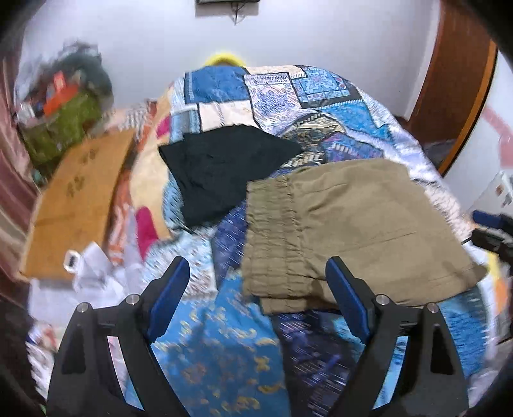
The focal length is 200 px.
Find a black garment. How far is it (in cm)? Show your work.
Location: (224, 170)
Opposite edges: (177, 185), (296, 143)
Apparent span = √((296 − 177)² + (185 − 143)²) = 126 px
True span ≈ 25.1 cm
Distance = focal length × true span ÷ apparent span = 200 × 25.1 ÷ 126 = 39.8 cm
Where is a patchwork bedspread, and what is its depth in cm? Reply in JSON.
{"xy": [289, 96], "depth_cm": 58.6}
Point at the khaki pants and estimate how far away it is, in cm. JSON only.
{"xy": [349, 225], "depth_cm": 17.7}
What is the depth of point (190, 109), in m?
0.495
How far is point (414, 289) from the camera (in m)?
0.122
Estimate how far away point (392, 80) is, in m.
1.363
